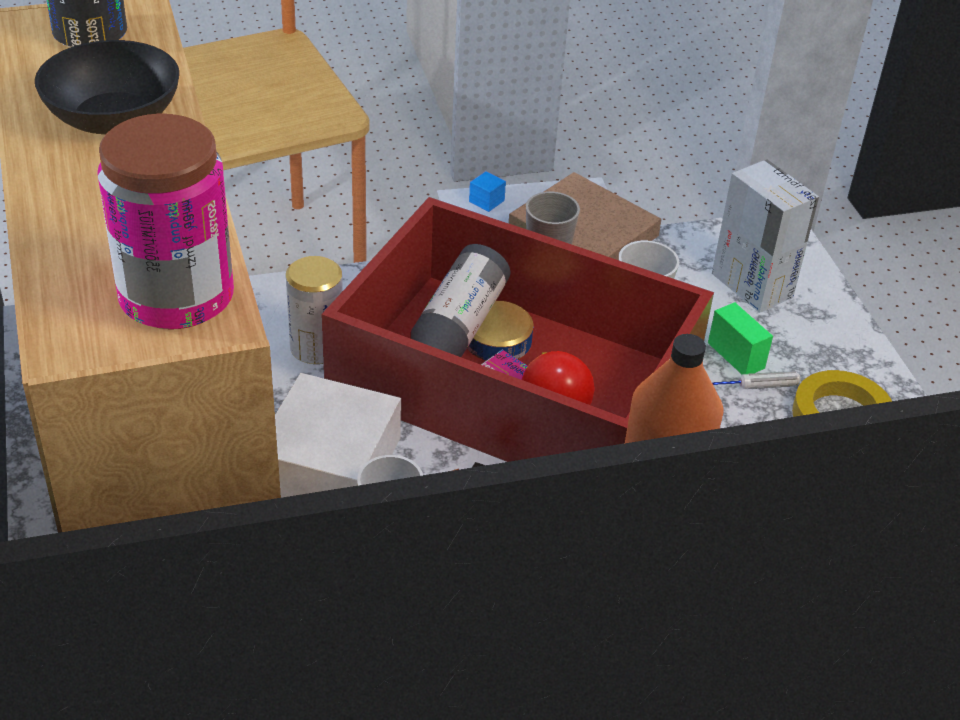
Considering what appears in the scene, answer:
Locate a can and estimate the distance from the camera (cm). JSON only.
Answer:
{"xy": [503, 332], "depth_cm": 172.1}

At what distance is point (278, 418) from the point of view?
155.6 cm

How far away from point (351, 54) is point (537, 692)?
2.850 m

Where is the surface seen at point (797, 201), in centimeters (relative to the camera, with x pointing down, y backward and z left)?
(-19.4, -173.5, -38.9)

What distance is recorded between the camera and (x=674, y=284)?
5.492 ft

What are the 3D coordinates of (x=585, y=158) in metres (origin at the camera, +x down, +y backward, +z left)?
(-0.501, -3.516, -0.262)

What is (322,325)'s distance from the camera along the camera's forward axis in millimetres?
1616

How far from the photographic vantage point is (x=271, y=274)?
6.041 feet

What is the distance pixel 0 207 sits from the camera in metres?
3.259

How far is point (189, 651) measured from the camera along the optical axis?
3.536ft

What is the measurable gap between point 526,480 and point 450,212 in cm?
77.2

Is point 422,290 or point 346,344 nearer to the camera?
point 346,344

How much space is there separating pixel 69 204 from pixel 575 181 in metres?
0.984

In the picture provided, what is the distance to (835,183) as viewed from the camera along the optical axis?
11.439 feet

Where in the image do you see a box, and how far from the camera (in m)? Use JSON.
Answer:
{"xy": [332, 433], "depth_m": 1.542}

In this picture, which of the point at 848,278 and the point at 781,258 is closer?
the point at 781,258

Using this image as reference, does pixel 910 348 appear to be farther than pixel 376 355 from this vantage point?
Yes

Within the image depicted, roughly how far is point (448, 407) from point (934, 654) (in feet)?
1.895

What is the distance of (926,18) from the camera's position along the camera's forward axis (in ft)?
9.913
